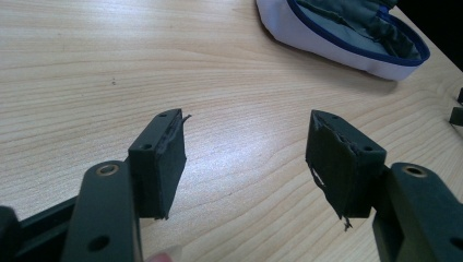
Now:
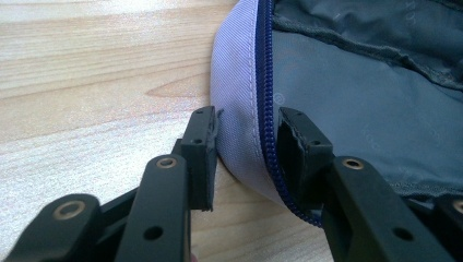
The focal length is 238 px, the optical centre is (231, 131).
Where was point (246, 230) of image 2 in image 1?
[279, 59]
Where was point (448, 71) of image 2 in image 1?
[364, 29]
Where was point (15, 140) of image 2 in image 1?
[192, 11]
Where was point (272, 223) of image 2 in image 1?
[289, 60]
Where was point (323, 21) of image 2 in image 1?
out of view
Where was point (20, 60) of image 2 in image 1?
out of view
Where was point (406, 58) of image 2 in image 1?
[342, 19]
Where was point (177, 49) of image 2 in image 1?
out of view
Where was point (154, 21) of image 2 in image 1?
out of view
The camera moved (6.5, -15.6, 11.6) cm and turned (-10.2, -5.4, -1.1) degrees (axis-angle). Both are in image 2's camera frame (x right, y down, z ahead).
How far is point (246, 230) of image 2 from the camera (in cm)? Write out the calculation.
Match in image 1: (279, 59)
Lens distortion: small
With the camera's turn undone = (279, 59) rotated by (10.2, 5.4, 1.1) degrees = (309, 8)
Disparity in y = 8 - 230 = -222 px
Pixels from centre = 8 - 131 = -123 px
Depth = (focal length × move down - pixels from centre × move ahead) / disparity = (238 × (-15.6) - (-123) × 11.6) / (-222) = (-3712.8 - (-1426.8)) / (-222) = -2286 / (-222) = 10.3 cm
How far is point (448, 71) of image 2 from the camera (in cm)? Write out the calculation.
Match in image 1: (364, 29)
Lens distortion: small
With the camera's turn undone = (364, 29) rotated by (10.2, 5.4, 1.1) degrees = (414, -32)
Disparity in y = -32 - 71 = -103 px
Pixels from centre = -32 - 131 = -163 px
Depth = (focal length × move down - pixels from centre × move ahead) / disparity = (238 × (-15.6) - (-163) × 11.6) / (-103) = (-3712.8 - (-1890.8)) / (-103) = -1822 / (-103) = 17.7 cm
